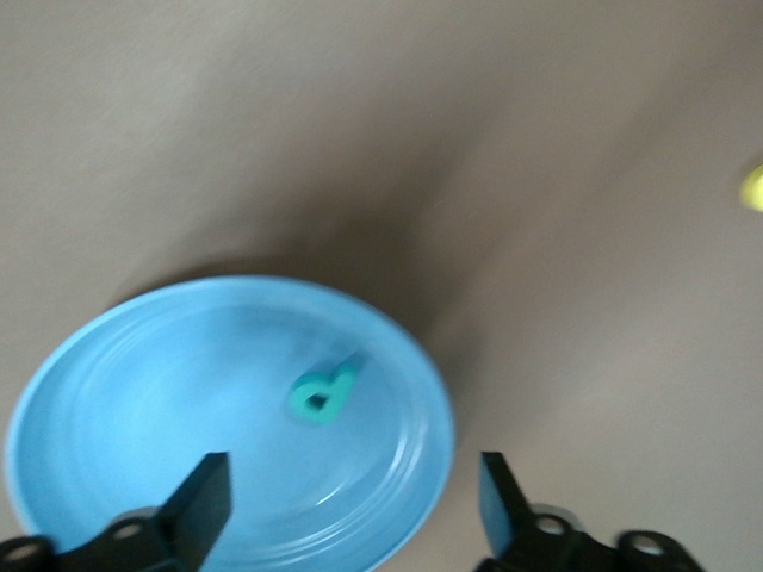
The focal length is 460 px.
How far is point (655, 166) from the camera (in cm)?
23.1
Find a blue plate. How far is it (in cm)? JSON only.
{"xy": [95, 393], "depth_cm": 20.4}
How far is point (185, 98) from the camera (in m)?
0.18
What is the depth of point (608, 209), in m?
0.23
